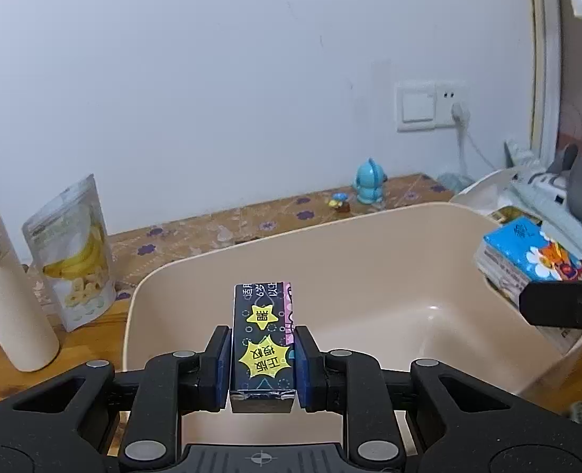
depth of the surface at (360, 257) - 36 centimeters
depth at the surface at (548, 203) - 54 centimeters
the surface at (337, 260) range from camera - 35 centimeters
